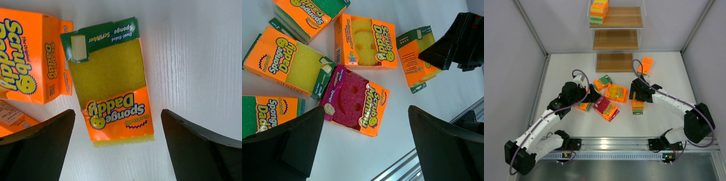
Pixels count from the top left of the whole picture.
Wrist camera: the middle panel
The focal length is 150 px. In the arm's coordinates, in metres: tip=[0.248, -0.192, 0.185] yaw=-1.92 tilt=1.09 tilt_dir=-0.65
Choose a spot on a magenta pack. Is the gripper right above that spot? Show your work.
Magenta pack: at (352, 99)
Going straight down, the gripper lands at: (330, 110)
Error right in the picture ~ 0.041 m
Error up in the picture ~ 0.020 m
Picture right, in the arm's axes = (cos(yaw), sin(yaw)) = (cos(-1.92), sin(-1.92)) = (-0.342, -0.940)
Picture up, in the arm's axes = (-sin(yaw), cos(yaw)) = (0.940, -0.342)
Move = error right * picture right + error up * picture up = 0.041 * (-0.342, -0.940) + 0.020 * (0.940, -0.342) = (0.005, -0.045) m
New position = tip + move = (0.248, -0.192) + (0.005, -0.045) = (0.253, -0.237) m
Distance to move = sqrt(0.005**2 + (-0.045)**2) = 0.045 m
Lined up (within 0.02 m)? 0.045 >= 0.02, so no
